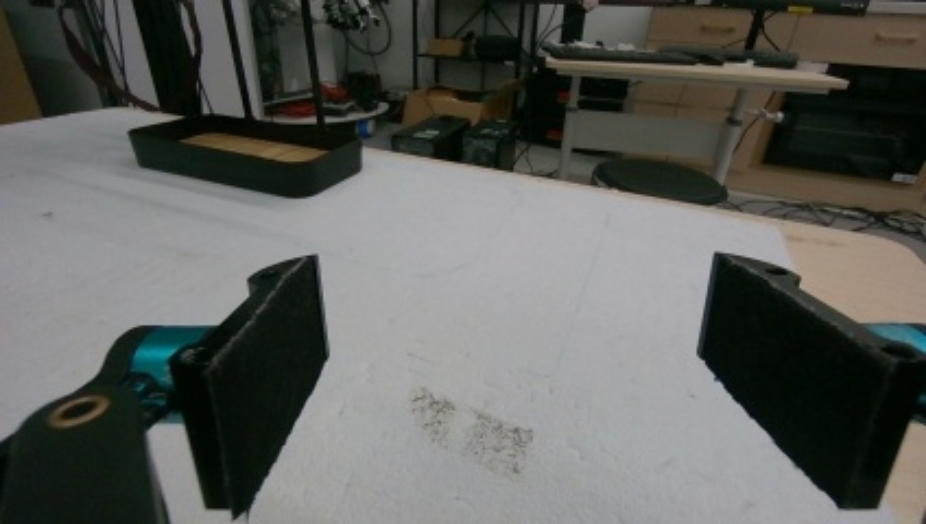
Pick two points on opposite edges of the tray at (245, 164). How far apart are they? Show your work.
Physical size ≈ 20.5 cm
Opposite edges: (133, 148), (362, 162)
Apparent size = √((362 - 133)² + (162 - 148)²) = 229 px
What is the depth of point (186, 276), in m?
0.272
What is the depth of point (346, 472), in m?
0.165
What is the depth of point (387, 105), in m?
3.009
